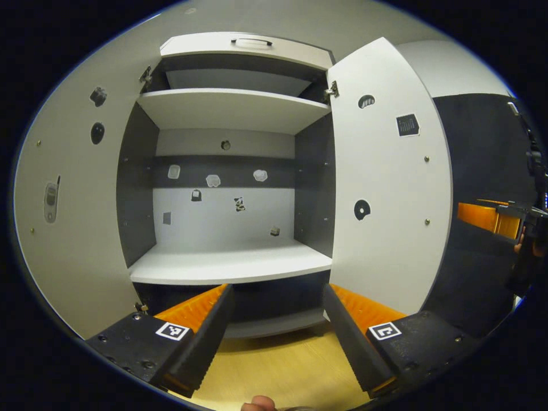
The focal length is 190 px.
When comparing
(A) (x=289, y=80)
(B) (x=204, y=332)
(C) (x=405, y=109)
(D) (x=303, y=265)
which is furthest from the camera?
(A) (x=289, y=80)

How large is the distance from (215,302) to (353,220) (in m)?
0.296

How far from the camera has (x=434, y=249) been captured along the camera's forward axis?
16.0 cm

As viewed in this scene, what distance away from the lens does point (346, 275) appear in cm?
32.7

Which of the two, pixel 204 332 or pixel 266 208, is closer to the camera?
pixel 204 332

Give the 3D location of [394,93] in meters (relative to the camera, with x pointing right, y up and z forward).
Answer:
(0.204, 0.222, 0.204)

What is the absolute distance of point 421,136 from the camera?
17.9 centimetres

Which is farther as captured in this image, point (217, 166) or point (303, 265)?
point (217, 166)

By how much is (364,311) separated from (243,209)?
0.540m

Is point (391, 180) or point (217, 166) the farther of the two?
point (217, 166)

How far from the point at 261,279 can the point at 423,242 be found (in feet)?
0.946

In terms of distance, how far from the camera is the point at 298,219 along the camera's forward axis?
613mm

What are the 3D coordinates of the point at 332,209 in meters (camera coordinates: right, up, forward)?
(0.138, -0.011, 0.414)

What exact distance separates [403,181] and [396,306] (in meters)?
0.221

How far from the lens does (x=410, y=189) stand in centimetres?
20.8

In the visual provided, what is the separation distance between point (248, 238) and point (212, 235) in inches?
4.96

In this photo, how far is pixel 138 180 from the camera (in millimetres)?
376

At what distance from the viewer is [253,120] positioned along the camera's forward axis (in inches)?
19.62

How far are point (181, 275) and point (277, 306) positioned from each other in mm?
301

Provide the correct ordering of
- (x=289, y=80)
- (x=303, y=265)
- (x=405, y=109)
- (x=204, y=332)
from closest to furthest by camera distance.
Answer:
(x=204, y=332) → (x=405, y=109) → (x=303, y=265) → (x=289, y=80)

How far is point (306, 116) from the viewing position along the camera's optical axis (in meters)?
0.466

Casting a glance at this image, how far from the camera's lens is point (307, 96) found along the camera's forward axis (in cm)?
51.0

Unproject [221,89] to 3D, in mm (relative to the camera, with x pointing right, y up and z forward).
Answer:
(-123, 300, 327)
